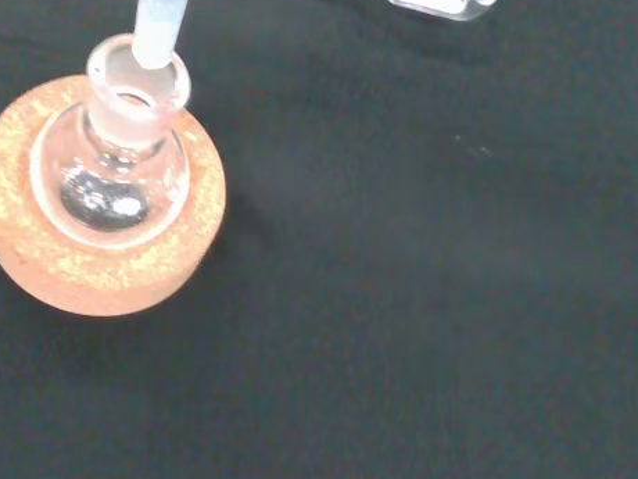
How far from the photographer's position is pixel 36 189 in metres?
0.263

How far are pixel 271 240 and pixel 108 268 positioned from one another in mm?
74

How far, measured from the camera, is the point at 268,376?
30.2cm

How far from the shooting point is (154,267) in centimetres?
27.2

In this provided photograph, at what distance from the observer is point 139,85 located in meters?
0.225

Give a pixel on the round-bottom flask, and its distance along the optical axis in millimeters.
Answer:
(113, 172), 256 millimeters

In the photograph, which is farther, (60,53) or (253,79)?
(253,79)

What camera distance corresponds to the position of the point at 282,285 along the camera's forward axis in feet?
1.040

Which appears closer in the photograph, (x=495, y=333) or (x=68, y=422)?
(x=68, y=422)

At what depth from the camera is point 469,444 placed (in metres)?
0.320

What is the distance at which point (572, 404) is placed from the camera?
34.1 centimetres

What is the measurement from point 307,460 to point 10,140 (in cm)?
14.6

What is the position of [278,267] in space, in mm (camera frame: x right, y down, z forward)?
(-15, 11, 319)

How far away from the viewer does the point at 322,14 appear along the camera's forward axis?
368mm

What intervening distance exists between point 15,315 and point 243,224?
8.8 cm

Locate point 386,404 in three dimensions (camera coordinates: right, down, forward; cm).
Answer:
(2.5, 6.2, 31.4)

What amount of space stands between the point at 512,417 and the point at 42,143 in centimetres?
20.0

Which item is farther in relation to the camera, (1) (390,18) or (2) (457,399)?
(1) (390,18)
